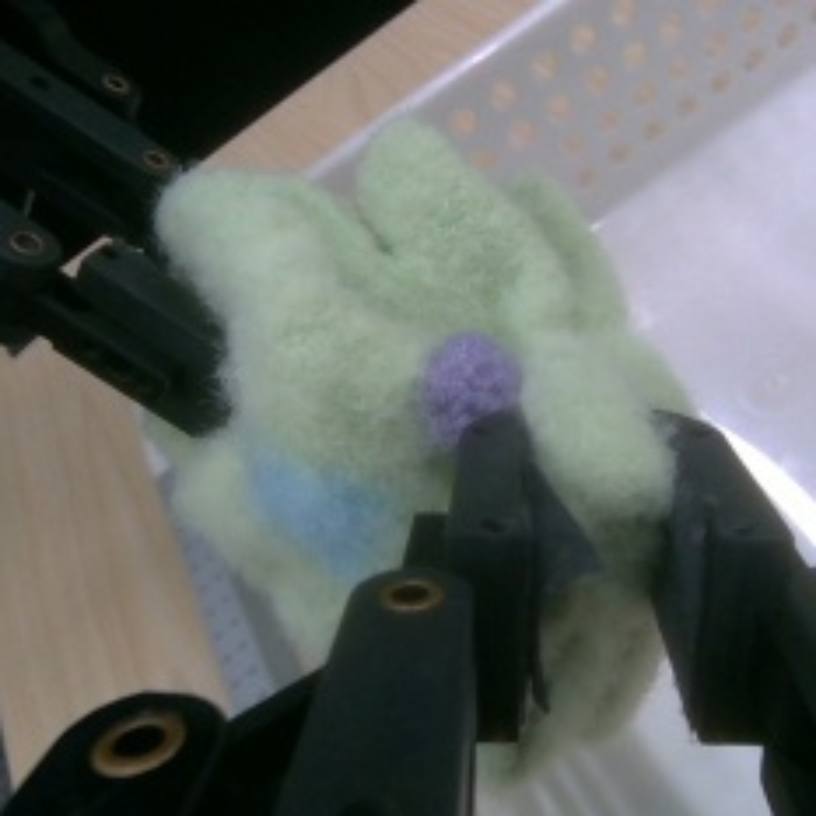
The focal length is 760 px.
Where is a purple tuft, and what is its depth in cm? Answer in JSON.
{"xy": [471, 376], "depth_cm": 9.4}
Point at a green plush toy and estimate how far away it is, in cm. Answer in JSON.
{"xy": [418, 306], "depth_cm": 10.4}
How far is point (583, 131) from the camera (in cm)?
25.6
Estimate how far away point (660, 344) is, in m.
0.253
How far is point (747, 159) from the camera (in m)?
0.277
